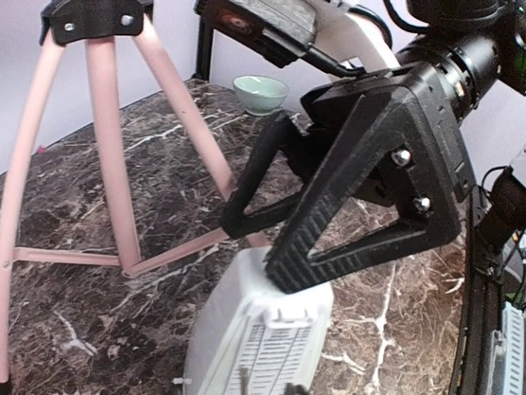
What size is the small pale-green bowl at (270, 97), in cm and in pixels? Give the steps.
Actual size ≈ 10.0 cm
Edges: (236, 95), (287, 95)
Apparent size = 287 − 236 = 51 px
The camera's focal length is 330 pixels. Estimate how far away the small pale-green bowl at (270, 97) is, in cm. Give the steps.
Depth = focal length × actual size / apparent size = 330 × 10.0 / 51 = 64.7 cm
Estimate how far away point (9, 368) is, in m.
0.252
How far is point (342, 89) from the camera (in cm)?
13.2
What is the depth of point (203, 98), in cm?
69.3
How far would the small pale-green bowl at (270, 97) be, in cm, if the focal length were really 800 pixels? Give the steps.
Depth = focal length × actual size / apparent size = 800 × 10.0 / 51 = 156.9 cm
